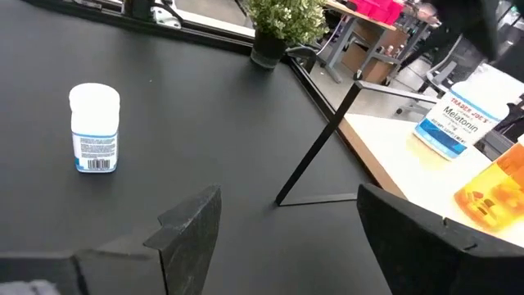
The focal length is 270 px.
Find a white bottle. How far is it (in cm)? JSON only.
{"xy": [93, 97], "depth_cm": 23.8}
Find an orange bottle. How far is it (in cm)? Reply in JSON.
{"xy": [490, 197], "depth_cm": 19.5}
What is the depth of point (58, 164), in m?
0.271
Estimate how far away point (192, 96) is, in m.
0.442
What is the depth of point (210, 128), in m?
0.400
